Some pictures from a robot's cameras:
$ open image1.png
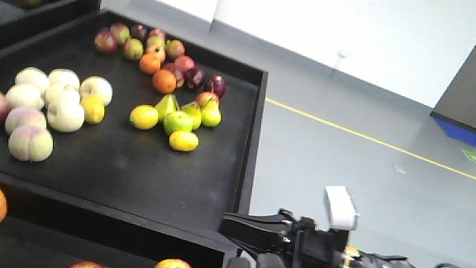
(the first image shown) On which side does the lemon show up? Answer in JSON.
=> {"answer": "left"}
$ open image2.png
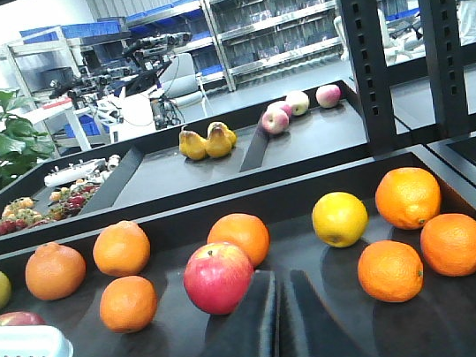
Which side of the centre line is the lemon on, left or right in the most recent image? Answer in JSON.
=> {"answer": "right"}
